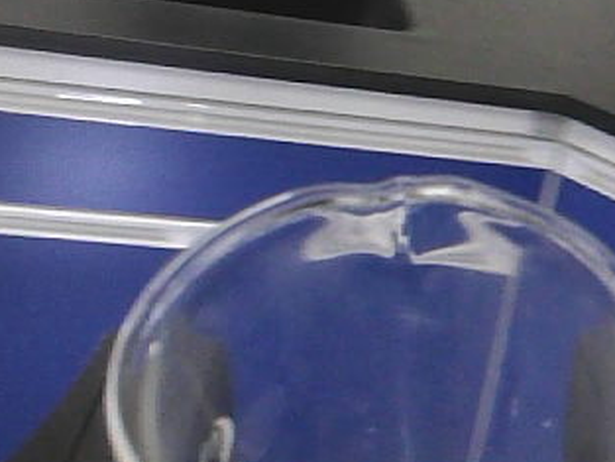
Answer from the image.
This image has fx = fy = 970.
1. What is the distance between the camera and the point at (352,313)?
114mm
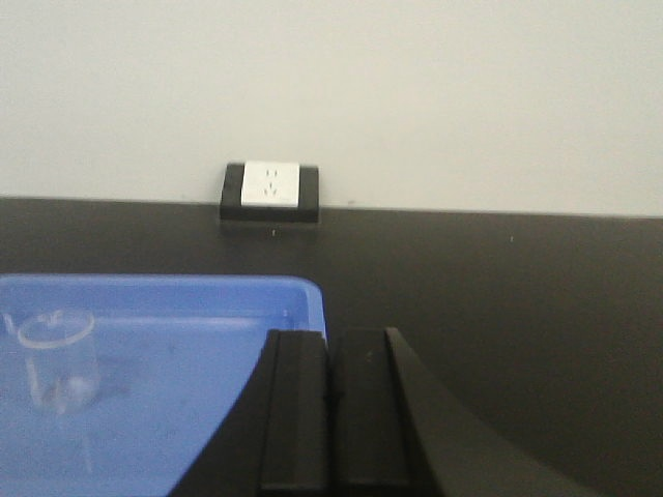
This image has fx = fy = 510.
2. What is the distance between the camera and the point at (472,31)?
761mm
